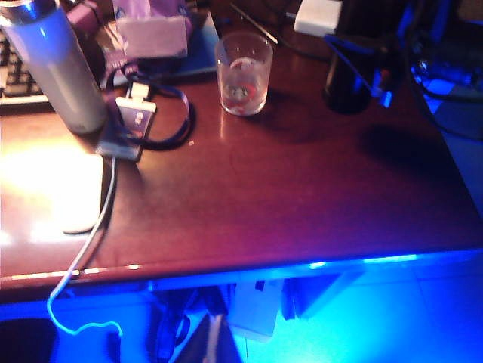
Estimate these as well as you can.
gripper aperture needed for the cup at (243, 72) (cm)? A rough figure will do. 7 cm
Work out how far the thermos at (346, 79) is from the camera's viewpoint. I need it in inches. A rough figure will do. 16 in
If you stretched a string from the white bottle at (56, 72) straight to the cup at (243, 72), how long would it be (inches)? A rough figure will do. 9 in
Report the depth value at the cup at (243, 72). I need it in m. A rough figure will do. 0.45 m
